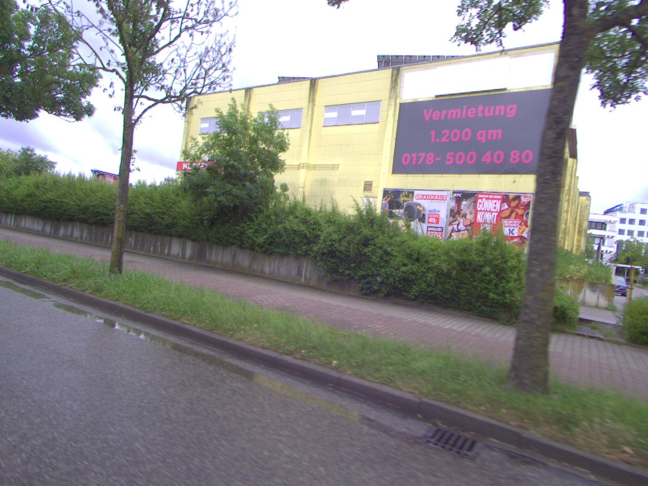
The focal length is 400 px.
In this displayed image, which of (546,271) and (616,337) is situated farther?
(616,337)

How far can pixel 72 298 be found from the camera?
8146 mm

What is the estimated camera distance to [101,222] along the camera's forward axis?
2017cm

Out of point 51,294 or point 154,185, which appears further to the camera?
point 154,185

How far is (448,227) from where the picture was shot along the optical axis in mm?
19097

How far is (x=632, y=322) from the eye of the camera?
846 cm

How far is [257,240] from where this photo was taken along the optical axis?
46.8 ft

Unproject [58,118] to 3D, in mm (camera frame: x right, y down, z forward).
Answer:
(-10437, -4702, 16533)

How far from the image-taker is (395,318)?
8.88 metres

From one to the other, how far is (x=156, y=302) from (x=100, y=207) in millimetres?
15027

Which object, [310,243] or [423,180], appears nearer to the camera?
[310,243]

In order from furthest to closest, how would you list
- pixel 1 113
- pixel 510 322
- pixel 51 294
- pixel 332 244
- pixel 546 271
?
pixel 1 113
pixel 332 244
pixel 510 322
pixel 51 294
pixel 546 271

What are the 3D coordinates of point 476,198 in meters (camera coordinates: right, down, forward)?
(7.17, -2.03, 18.47)

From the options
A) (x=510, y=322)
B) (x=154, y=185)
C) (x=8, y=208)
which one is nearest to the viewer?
(x=510, y=322)

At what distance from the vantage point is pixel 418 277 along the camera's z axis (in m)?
11.0

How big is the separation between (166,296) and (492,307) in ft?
25.0

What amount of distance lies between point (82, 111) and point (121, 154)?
906cm

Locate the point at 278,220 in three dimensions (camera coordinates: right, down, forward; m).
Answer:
(-1.58, -0.74, 14.13)

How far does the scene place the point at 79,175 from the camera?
23.0 meters

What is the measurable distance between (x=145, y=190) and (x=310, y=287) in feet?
35.2

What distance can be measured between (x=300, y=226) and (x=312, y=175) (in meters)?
13.2

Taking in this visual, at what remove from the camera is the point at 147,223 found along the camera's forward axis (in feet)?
58.9

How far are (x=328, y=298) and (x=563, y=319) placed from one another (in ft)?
19.1
